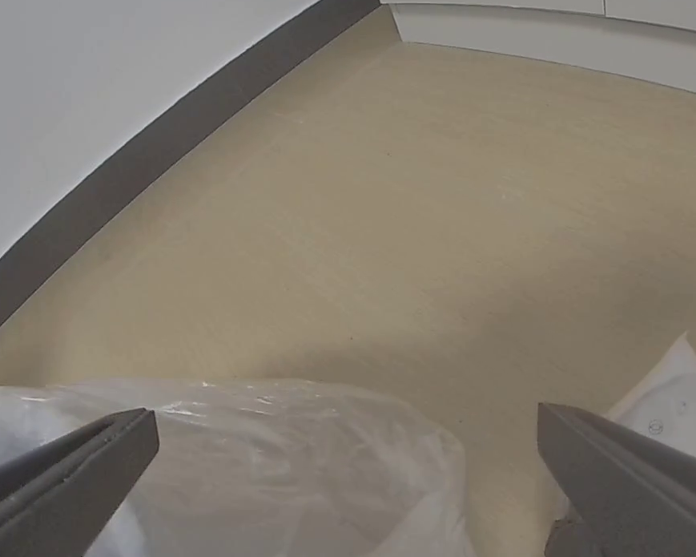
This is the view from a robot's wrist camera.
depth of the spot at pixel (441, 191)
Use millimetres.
Around 448 mm.
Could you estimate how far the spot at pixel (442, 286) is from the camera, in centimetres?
I'd estimate 38.1 cm.
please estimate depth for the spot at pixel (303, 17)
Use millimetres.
Approximately 751 mm.
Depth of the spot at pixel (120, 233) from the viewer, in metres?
0.671 m.
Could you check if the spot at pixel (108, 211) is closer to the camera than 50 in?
Yep.
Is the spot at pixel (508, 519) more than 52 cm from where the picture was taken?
Nope.
